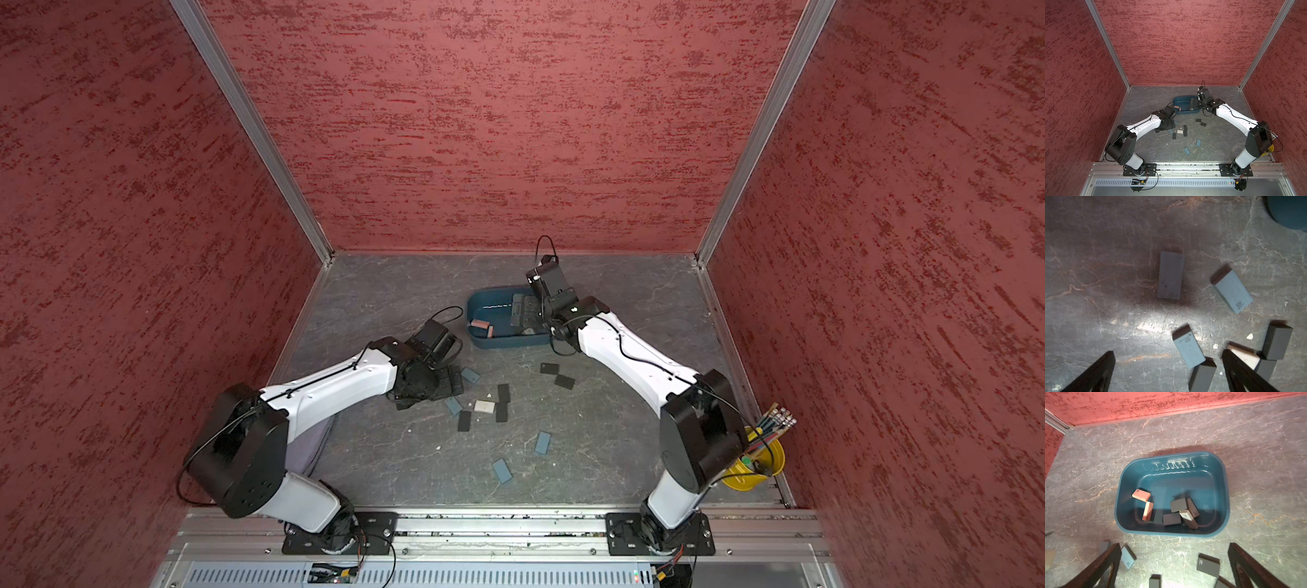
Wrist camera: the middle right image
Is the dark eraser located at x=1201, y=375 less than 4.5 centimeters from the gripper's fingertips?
no
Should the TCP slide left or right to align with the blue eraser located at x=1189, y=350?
right
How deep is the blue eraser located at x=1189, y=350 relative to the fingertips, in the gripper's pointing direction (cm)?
2.8
